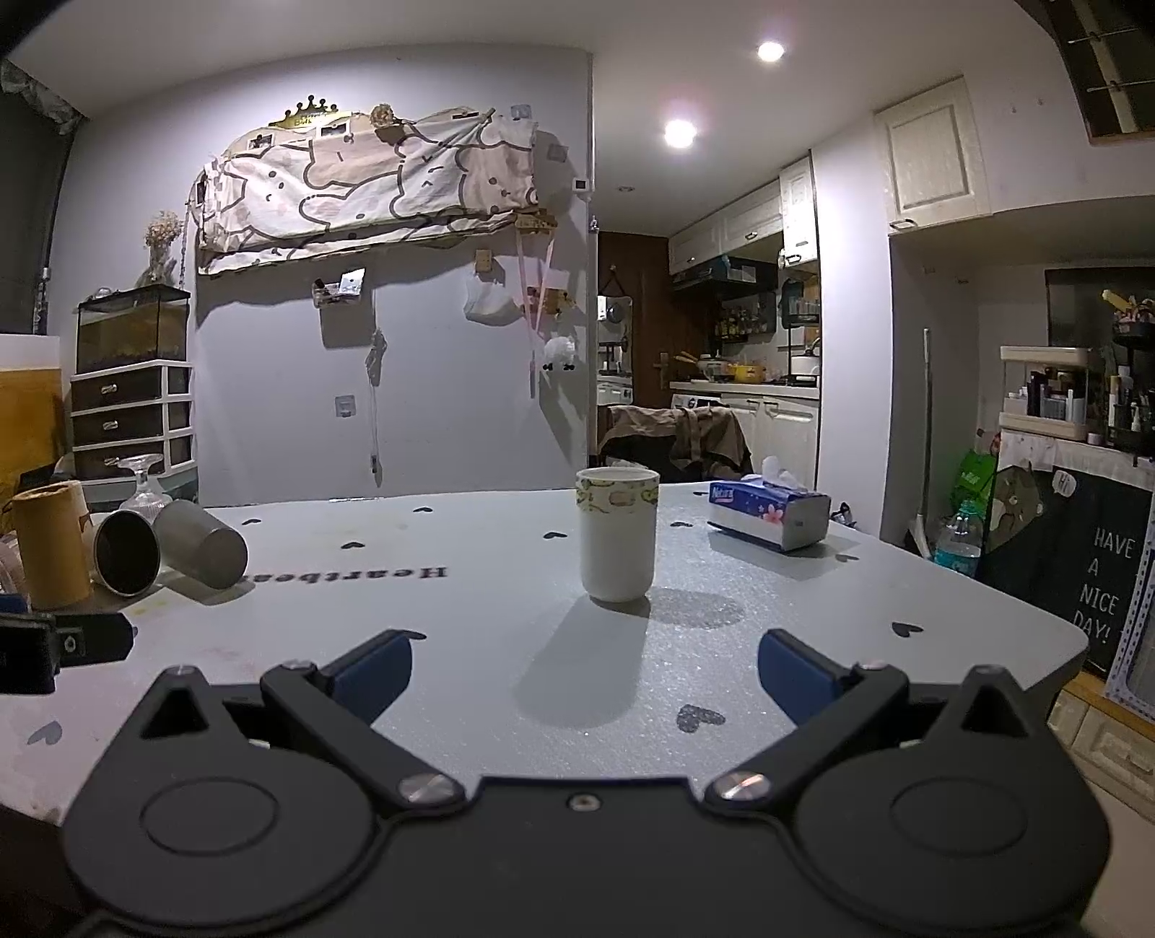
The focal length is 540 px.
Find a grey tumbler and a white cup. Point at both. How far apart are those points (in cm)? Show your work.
Grey tumbler: pixel (202, 548), depth ~ 39.7 cm
White cup: pixel (615, 496), depth ~ 40.0 cm
Offset in the image plane ~ 37.6 cm
Depth offset = 40.0 - 39.7 = 0.3 cm
Straight-line distance = sqrt(offset in the image plane**2 + depth offset**2) = sqrt(37.6**2 + 0.3**2) = 37.6 cm
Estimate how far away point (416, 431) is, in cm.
138.1
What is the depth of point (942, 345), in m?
1.647
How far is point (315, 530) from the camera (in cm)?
62.5
